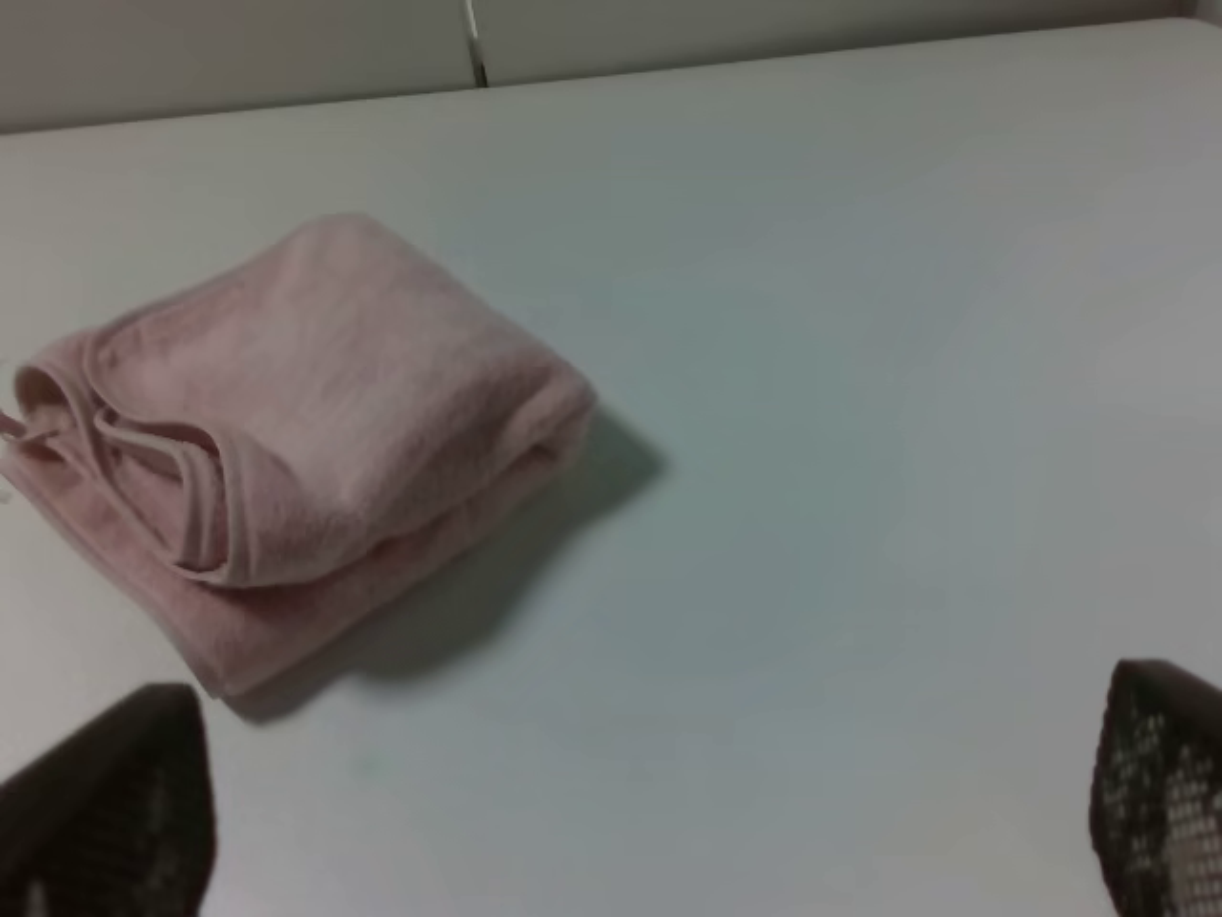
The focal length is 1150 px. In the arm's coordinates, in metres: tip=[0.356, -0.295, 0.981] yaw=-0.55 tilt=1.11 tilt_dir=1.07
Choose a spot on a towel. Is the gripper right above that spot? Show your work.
Towel: at (306, 440)
Where the gripper would land: below the image
Error right in the image: about -0.137 m
Error up in the image: about 0.235 m
Image right, in the arm's axes = (cos(yaw), sin(yaw)) = (cos(-0.55), sin(-0.55)) = (0.853, -0.523)
Image up, in the arm's axes = (-sin(yaw), cos(yaw)) = (0.523, 0.853)
Move = error right * image right + error up * image up = -0.137 * (0.853, -0.523) + 0.235 * (0.523, 0.853) = (0.006, 0.272) m
New position = tip + move = (0.356, -0.295) + (0.006, 0.272) = (0.362, -0.023) m
Distance to move = sqrt(0.006^2 + 0.272^2) = 0.272 m
Lined up (within 0.02 m)? 0.272 >= 0.02, so no
